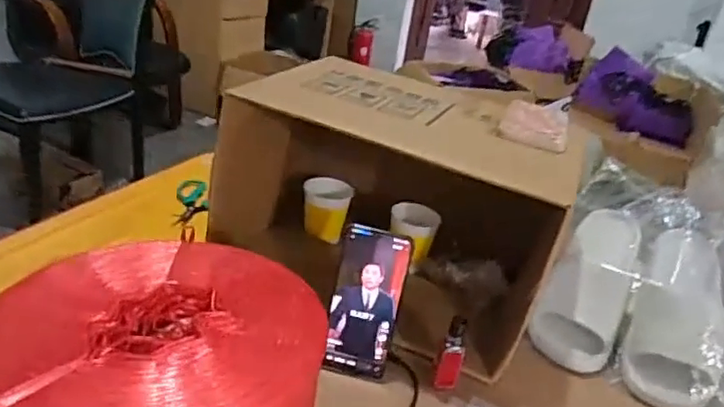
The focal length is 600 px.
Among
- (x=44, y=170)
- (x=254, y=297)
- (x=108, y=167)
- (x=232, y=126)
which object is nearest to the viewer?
(x=254, y=297)

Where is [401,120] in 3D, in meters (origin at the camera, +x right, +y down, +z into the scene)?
(0.047, -0.097, 0.709)

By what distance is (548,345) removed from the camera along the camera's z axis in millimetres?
781

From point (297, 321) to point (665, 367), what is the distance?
493 mm

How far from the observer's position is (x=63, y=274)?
0.535 metres

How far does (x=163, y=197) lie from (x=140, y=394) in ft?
1.877

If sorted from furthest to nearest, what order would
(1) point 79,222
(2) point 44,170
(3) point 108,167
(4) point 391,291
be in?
(3) point 108,167 > (2) point 44,170 > (1) point 79,222 > (4) point 391,291

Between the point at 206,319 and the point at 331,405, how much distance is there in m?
0.186

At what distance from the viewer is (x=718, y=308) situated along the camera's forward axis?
0.796 m

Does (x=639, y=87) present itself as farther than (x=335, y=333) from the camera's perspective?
Yes

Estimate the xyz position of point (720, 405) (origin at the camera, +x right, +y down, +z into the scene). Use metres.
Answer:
(0.435, 0.245, 0.725)

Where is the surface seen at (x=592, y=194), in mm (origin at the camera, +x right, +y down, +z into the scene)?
(360, -13, 937)

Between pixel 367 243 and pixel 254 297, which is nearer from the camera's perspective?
pixel 254 297

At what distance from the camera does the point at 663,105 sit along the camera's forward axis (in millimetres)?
2552

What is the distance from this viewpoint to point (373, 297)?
66.3cm

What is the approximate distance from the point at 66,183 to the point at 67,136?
0.546ft

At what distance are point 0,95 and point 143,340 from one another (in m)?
1.958

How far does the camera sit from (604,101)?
2.660m

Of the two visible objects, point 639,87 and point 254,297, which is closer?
point 254,297

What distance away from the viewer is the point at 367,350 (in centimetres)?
66.6

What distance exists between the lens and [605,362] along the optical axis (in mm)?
760

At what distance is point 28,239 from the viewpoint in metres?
0.828

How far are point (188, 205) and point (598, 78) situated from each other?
7.174 ft
